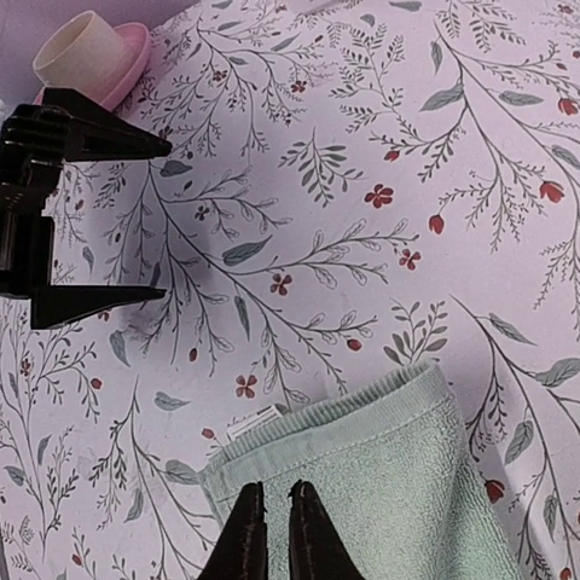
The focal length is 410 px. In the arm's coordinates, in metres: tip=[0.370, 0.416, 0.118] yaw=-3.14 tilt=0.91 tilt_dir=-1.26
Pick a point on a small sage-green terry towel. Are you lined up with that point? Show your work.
Small sage-green terry towel: at (381, 450)
Going straight down, the gripper lands at: (346, 477)
Error right in the image: about 0.017 m
Error up in the image: about 0.011 m
Image right, in the arm's axes = (cos(yaw), sin(yaw)) = (cos(-3.14), sin(-3.14)) = (-1.000, -0.002)
Image up, in the arm's axes = (-sin(yaw), cos(yaw)) = (0.002, -1.000)
Move = error right * image right + error up * image up = 0.017 * (-1.000, -0.002) + 0.011 * (0.002, -1.000) = (-0.017, -0.011) m
New position = tip + move = (0.370, 0.416) + (-0.017, -0.011) = (0.353, 0.405) m
Length of the move = sqrt((-0.017)^2 + (-0.011)^2) = 0.02025 m
Lined up (within 0.02 m)? 0.02025 >= 0.02, so no
